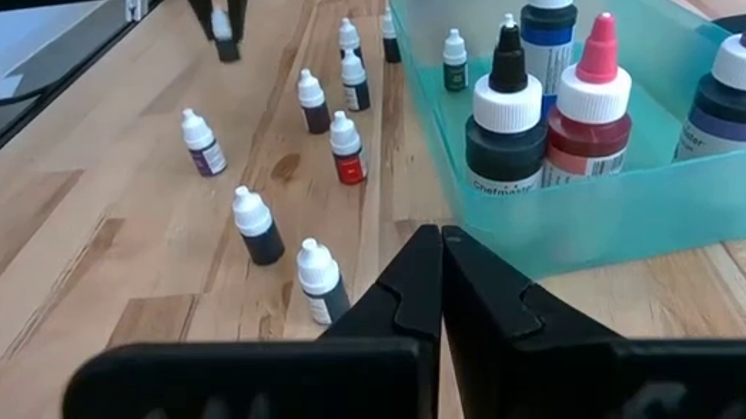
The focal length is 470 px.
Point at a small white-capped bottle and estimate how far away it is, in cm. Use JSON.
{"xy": [210, 161], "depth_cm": 31.2}
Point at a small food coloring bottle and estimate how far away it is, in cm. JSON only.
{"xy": [589, 124], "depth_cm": 19.0}
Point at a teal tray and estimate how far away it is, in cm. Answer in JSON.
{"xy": [666, 207], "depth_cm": 20.5}
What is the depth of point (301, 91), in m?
0.329
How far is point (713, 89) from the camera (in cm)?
20.4
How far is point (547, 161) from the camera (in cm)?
21.0
